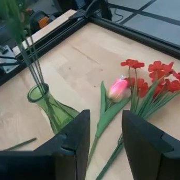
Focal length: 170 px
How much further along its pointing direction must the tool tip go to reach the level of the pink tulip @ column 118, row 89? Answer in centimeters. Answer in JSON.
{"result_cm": 20.9}
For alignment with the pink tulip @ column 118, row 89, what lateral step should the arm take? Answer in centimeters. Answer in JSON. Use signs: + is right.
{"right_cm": 4.1}
